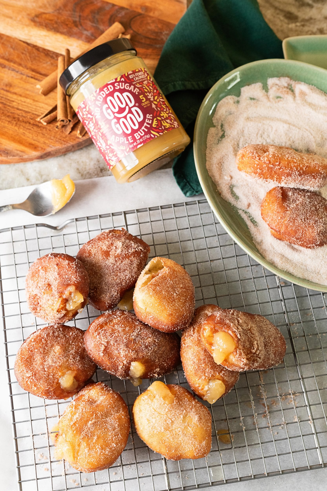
which is nearer, the cinnamon stick at (101, 39) or the black jar lid
the black jar lid

How far do you reckon the apple butter inside jar at (123, 110) is from the black jar lid at (94, 59)? [mm] A rough figure will do.
around 51 millimetres

Kindly provide the distance between the sugar-coated donut at (204, 362) and the cinnamon stick at (101, 39). [mm] A rough figure will do.
around 340 millimetres

the depth at the apple butter inside jar? [mm] A rough figure will do.
around 519 millimetres

What is the Euclidean distance between pixel (50, 129) and the red and white jar label at (126, 115)? [mm] A rough figure will do.
around 106 millimetres

